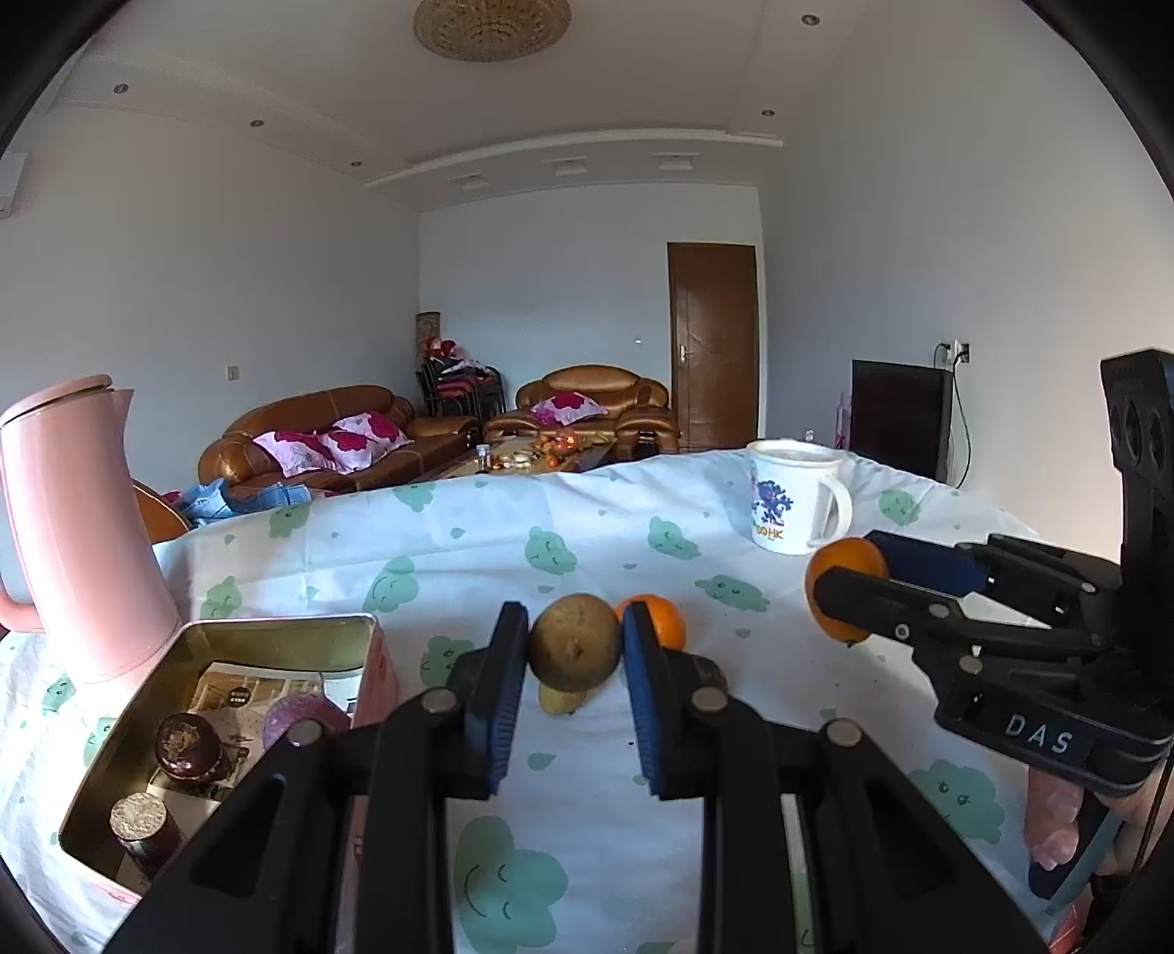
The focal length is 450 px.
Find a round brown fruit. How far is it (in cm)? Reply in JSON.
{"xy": [572, 647], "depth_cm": 10.6}
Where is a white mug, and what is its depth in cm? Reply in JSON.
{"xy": [797, 485], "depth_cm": 37.1}
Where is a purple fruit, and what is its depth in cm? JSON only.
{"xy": [295, 707], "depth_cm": 15.4}
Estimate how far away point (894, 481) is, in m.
0.434
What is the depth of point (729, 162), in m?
2.995
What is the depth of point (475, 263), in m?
4.074
